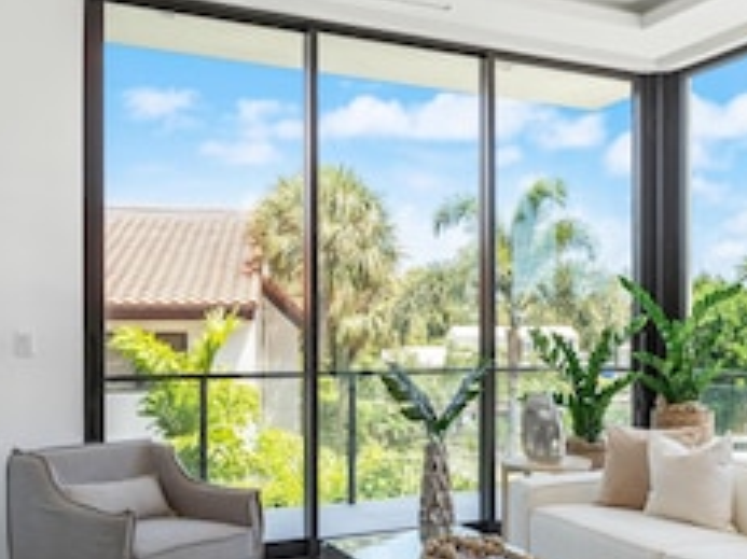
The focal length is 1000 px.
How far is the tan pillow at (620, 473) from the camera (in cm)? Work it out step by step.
Opposite edges: (631, 427), (622, 509)
Physical size ≈ 36.8 cm
Size in pixels = √((631 − 622)² + (509 − 427)²) = 82 px
Depth = focal length × physical size ÷ size in pixels = 1000 × 36.8 ÷ 82 = 448.8 cm
